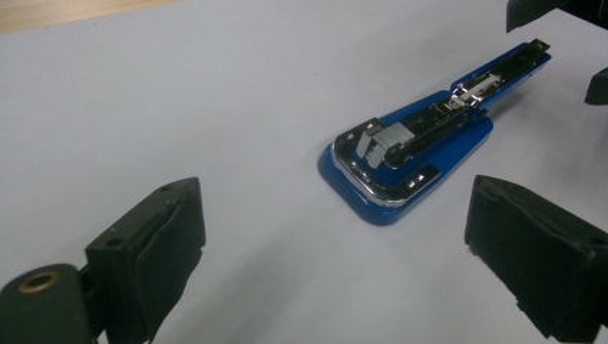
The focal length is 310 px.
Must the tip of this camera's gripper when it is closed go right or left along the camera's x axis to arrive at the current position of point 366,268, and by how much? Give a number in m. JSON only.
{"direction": "right", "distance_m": 0.021}

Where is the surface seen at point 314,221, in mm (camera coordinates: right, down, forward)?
(6, 26, 164)

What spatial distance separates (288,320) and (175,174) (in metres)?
0.096

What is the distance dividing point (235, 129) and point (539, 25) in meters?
0.410

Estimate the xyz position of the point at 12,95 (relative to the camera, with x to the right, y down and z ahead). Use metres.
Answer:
(-0.173, -0.046, 0.183)

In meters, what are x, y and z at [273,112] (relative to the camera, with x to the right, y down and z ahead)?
(-0.021, -0.040, 0.209)

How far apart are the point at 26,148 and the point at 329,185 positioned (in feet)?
0.536

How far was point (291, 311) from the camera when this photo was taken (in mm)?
135

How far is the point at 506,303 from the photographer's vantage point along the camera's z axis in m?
0.152

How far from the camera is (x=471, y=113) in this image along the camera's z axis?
8.13 inches

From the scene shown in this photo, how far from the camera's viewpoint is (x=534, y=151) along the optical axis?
228 mm

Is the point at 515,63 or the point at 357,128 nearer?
the point at 357,128

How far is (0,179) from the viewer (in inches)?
5.92

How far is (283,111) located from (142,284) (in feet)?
0.536

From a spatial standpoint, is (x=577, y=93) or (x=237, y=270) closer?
(x=237, y=270)

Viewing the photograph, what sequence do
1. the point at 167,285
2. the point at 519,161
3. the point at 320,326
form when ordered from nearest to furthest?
the point at 167,285
the point at 320,326
the point at 519,161

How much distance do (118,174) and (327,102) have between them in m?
0.140

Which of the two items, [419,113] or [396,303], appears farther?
[419,113]

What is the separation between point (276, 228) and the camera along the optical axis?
0.158 m

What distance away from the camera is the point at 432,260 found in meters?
0.161

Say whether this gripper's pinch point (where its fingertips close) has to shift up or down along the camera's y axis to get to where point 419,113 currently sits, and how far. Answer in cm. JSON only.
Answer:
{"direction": "up", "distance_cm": 4.4}

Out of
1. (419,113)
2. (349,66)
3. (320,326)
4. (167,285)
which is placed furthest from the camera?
(349,66)

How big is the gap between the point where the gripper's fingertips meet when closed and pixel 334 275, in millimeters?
54

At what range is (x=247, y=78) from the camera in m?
0.227

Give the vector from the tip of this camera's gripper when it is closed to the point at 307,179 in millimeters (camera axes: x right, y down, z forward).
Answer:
(-8, -3, 66)

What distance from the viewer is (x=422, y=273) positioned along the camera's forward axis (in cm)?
15.5

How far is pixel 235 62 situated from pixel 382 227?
162 mm
